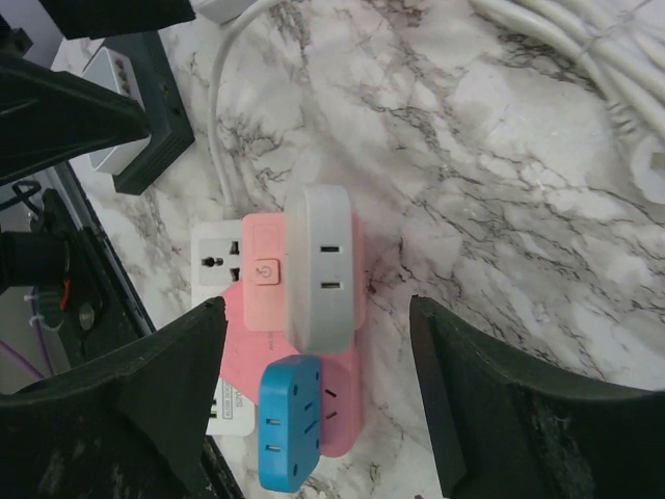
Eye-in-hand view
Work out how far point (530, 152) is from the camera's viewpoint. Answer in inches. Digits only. 8.9
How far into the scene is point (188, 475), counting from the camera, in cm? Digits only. 10.9
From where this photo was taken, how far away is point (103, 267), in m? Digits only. 0.447
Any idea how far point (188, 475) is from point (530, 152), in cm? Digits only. 22.2
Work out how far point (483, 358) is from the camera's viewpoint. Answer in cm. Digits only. 8.7
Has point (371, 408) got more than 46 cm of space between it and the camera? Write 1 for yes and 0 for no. 0
